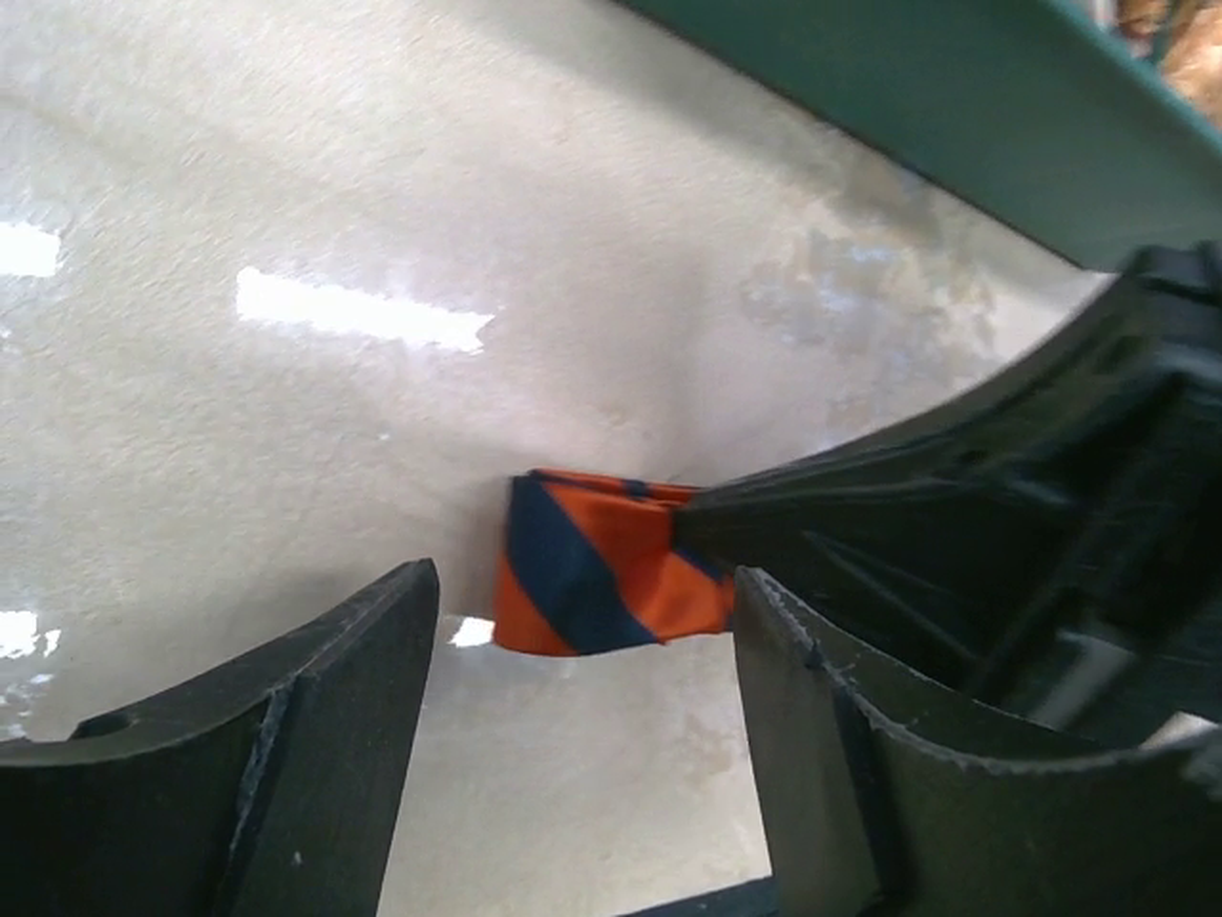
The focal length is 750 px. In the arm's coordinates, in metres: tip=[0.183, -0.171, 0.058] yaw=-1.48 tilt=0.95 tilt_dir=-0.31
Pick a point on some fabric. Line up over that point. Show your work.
Fabric: at (596, 577)
Spot straight below the gripper: (529, 571)
Gap right in the image: about 0.015 m
Gap up in the image: about -0.001 m
Image right, in the arm's axes = (cos(yaw), sin(yaw)) = (cos(-1.48), sin(-1.48)) = (0.091, -0.996)
Image up, in the arm's axes = (-sin(yaw), cos(yaw)) = (0.996, 0.091)
Move = gap right * image right + gap up * image up = 0.015 * (0.091, -0.996) + (-0.001) * (0.996, 0.091) = (0.000, -0.015) m
Goal = tip + move = (0.183, -0.171) + (0.000, -0.015) = (0.183, -0.186) m
Length of the move = sqrt(0.000^2 + (-0.015)^2) = 0.015 m
Lined up before moving (within 0.02 m)? 0.015 < 0.02, so yes
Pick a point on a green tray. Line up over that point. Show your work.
Green tray: at (1003, 100)
Spot straight below the gripper: (529, 571)
Gap right in the image: about 0.124 m
Gap up in the image: about 0.126 m
Image right, in the arm's axes = (cos(yaw), sin(yaw)) = (cos(-1.48), sin(-1.48)) = (0.091, -0.996)
Image up, in the arm's axes = (-sin(yaw), cos(yaw)) = (0.996, 0.091)
Move = gap right * image right + gap up * image up = 0.124 * (0.091, -0.996) + 0.126 * (0.996, 0.091) = (0.137, -0.112) m
Goal = tip + move = (0.183, -0.171) + (0.137, -0.112) = (0.320, -0.283) m
Length of the move = sqrt(0.137^2 + (-0.112)^2) = 0.177 m
Lined up before moving (within 0.02 m)? 0.177 >= 0.02, so no
